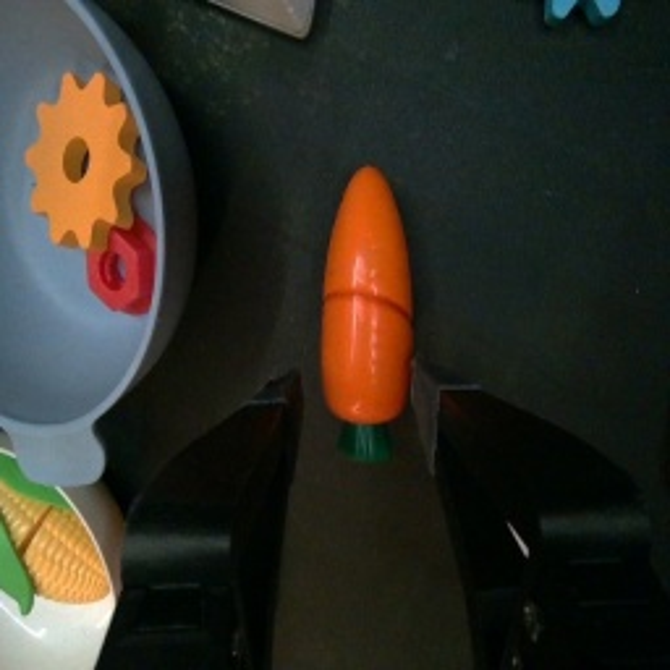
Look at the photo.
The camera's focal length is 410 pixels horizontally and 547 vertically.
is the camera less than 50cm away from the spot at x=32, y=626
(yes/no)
Yes
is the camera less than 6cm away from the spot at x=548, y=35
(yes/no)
No
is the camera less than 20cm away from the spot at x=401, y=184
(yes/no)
Yes
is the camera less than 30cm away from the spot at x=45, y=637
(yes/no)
Yes
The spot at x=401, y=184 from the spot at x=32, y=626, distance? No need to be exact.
25cm
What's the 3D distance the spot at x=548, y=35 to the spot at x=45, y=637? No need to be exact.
31cm
